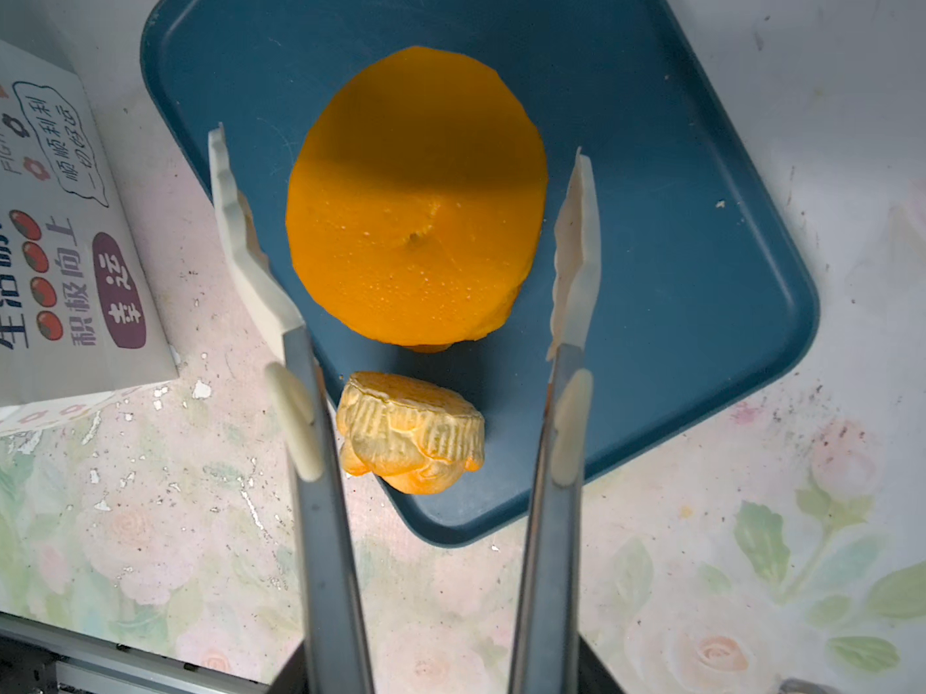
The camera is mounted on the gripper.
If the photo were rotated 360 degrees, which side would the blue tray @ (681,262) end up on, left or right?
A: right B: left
A

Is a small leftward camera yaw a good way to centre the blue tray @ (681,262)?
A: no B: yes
A

